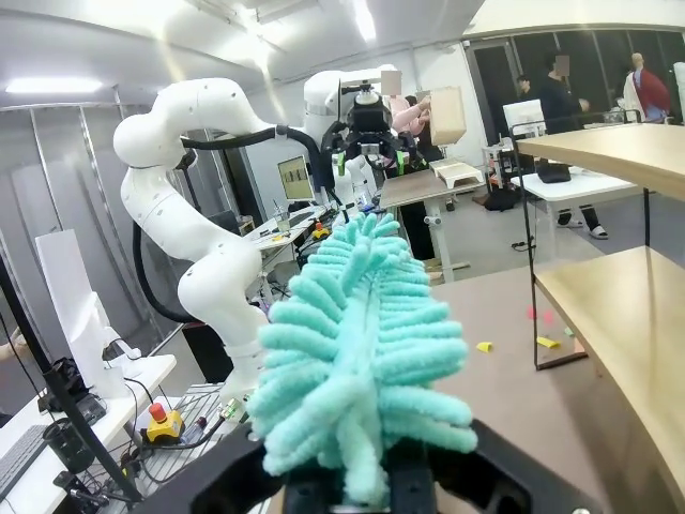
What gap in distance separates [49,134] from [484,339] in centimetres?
379.9

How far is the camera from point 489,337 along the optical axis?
0.66 metres

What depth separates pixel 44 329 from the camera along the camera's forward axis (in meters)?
2.41

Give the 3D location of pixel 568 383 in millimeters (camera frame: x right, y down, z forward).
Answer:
(328, 161, 466)

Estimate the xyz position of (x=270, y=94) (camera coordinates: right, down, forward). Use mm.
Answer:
(-967, -2588, 5357)

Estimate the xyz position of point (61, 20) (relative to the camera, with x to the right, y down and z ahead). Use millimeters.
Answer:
(-1975, -1791, 1877)

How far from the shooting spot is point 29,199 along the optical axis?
248.5cm

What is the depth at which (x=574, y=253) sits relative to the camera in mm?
2801

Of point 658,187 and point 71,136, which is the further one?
point 71,136

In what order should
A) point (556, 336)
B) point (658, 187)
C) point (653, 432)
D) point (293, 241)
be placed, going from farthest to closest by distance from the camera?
point (293, 241) > point (556, 336) > point (653, 432) > point (658, 187)

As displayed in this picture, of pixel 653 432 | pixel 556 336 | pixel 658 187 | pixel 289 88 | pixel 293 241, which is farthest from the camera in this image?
pixel 289 88

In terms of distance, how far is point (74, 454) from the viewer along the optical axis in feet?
2.13

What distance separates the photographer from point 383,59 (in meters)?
5.31

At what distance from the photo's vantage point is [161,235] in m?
0.73

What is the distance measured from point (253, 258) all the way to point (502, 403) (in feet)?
1.84

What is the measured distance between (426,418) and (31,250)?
3397mm

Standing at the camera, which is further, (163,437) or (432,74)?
(432,74)

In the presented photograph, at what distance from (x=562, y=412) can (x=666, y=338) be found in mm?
208

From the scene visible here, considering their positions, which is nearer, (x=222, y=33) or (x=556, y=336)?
(x=556, y=336)

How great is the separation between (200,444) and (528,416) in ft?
2.33

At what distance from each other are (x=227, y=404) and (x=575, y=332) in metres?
0.76

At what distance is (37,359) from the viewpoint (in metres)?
0.45

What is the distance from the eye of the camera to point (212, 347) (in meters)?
2.29
